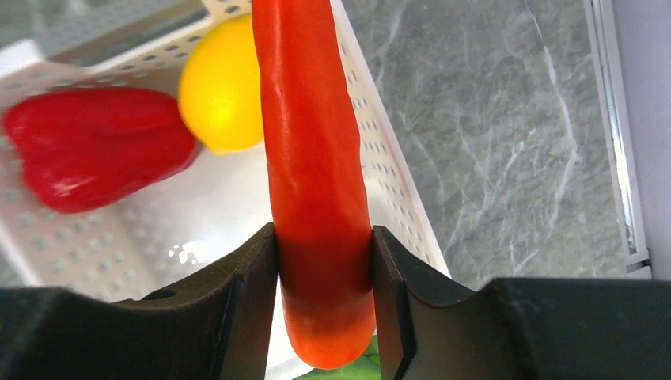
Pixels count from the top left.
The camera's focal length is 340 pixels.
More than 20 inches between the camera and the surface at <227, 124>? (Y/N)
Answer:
N
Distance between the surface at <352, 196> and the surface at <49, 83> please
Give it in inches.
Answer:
7.2
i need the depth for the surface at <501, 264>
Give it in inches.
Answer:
12.0
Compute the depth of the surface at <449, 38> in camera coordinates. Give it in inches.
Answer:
10.5
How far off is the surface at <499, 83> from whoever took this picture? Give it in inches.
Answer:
10.9
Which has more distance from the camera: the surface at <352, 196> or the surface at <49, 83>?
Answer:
surface at <49, 83>
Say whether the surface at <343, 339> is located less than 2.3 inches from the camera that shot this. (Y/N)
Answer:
N
